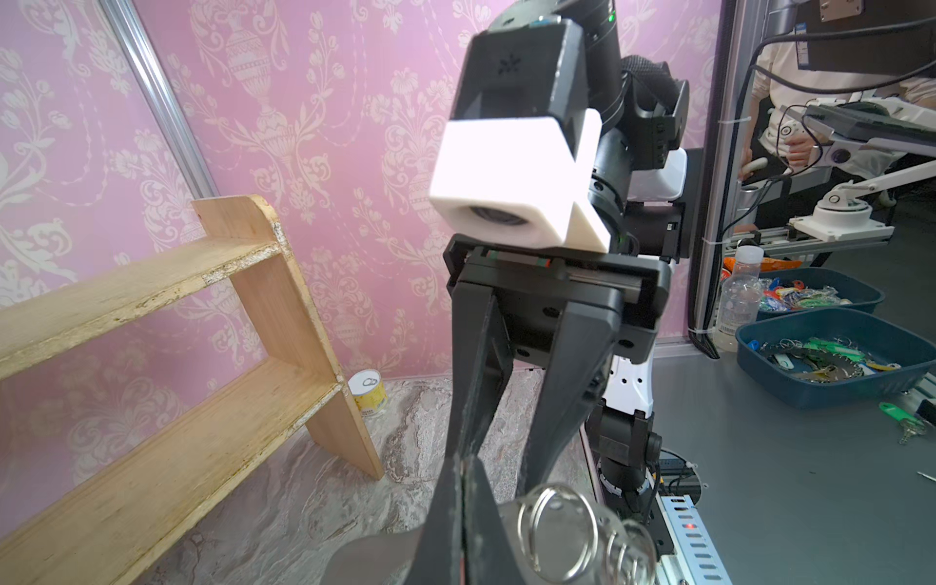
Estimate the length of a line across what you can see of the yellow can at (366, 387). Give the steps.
Actual span ≈ 9.1 cm
Edges: (361, 371), (375, 412)
Span in pixels = sqrt((375 - 361)^2 + (412 - 371)^2) = 43 px
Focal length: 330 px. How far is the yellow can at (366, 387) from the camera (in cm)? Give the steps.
Distance = focal length * actual span / span in pixels = 330 * 9.1 / 43 = 69.8 cm
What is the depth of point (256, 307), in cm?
52.3
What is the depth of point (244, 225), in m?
0.42
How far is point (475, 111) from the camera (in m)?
0.08
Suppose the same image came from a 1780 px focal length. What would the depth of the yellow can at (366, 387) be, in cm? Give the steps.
Distance = focal length * actual span / span in pixels = 1780 * 9.1 / 43 = 376.7 cm
